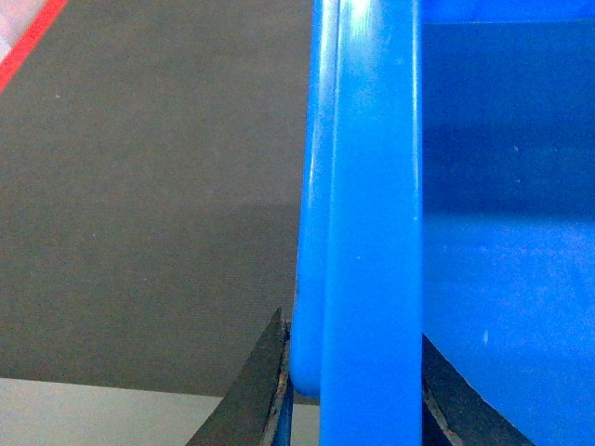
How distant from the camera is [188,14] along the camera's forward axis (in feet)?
1.900

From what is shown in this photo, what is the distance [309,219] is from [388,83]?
0.029 meters

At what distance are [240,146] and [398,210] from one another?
0.383 meters

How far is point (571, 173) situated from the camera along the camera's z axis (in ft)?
0.764

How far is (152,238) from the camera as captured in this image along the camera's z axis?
1.227 feet

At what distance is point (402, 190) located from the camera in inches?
2.51

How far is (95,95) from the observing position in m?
0.506

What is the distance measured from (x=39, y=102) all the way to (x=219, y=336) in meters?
0.440

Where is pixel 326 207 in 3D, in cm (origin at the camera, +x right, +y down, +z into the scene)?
(0.4, -0.4, 6.9)

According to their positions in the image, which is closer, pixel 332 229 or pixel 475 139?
pixel 332 229

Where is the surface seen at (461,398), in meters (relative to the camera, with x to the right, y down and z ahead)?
(0.028, 0.030, 0.067)

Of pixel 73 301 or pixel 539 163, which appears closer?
pixel 539 163

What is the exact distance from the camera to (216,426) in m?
0.064

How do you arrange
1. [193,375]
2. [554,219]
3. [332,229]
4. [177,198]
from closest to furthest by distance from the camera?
[332,229] → [554,219] → [193,375] → [177,198]

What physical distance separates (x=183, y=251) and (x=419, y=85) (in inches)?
12.89

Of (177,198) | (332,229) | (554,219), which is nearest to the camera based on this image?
(332,229)

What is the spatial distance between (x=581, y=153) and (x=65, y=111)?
56.8cm

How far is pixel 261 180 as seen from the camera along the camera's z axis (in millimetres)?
393

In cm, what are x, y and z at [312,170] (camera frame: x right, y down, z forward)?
(0.1, -1.2, 7.2)

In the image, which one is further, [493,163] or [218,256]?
[218,256]

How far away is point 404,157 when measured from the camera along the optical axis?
0.212ft

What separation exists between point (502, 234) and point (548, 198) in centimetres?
3.8

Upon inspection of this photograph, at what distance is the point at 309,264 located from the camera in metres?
0.072
